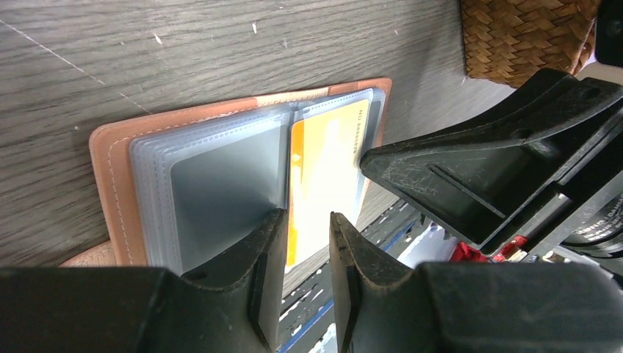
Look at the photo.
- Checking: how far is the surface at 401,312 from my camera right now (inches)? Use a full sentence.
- The surface at 401,312 lies at roughly 1.8 in from the camera.
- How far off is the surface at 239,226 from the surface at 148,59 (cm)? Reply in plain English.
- Straight-line distance, the surface at 148,59 to the surface at 239,226: 7.2 cm.
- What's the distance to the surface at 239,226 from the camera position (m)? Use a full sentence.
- From where the picture was taken, the surface at 239,226 is about 0.134 m away.
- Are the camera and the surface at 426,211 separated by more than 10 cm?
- Yep
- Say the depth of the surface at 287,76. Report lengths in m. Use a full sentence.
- The camera sees the surface at 287,76 at a depth of 0.133 m.
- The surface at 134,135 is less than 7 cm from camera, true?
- Nope
